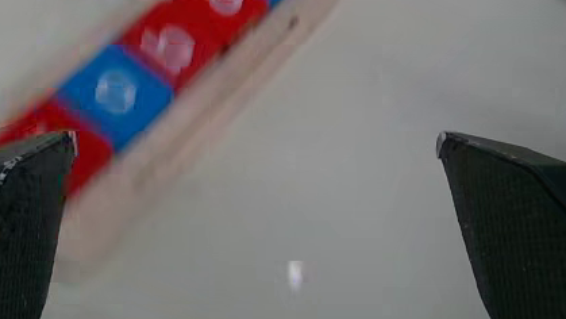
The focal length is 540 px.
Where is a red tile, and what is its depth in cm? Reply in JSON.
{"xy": [169, 41], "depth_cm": 20.6}
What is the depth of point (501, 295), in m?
0.08
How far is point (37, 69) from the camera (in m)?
0.19
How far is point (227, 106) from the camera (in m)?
0.20
